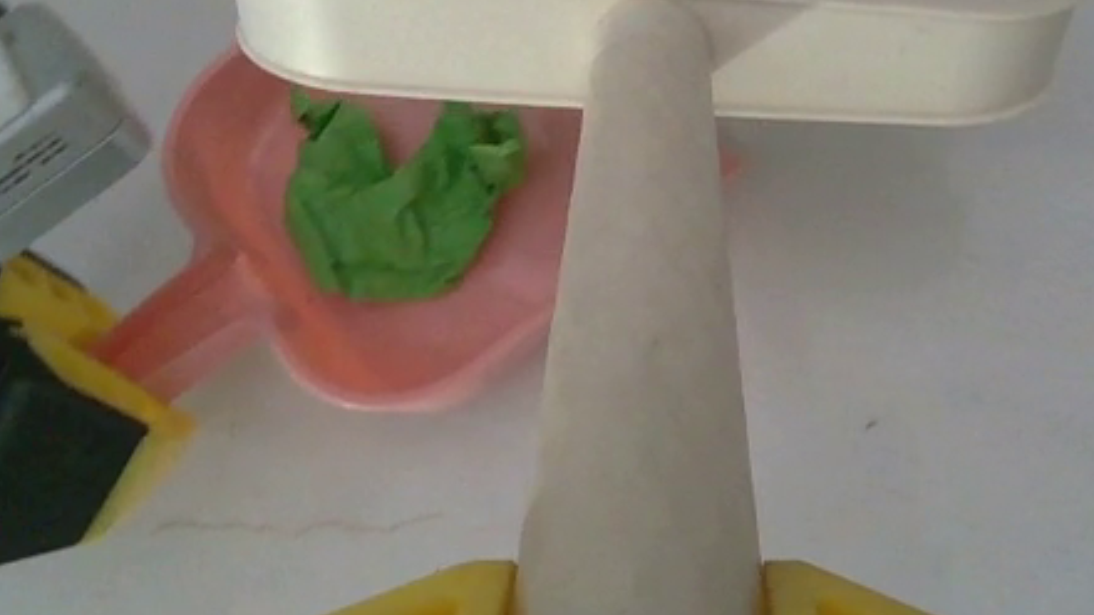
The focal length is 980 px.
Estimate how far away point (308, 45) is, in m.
0.171
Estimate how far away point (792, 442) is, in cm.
26.6
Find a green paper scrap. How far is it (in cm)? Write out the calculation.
Pixel: (383, 231)
Endpoints: (286, 193), (494, 206)
Apparent span = √((494 − 286)² + (206 − 193)²) = 208 px
Physical span ≈ 6.4 cm
Depth = focal length × physical span / apparent span = 980 × 6.4 / 208 = 30.2 cm
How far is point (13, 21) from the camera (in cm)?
19.6
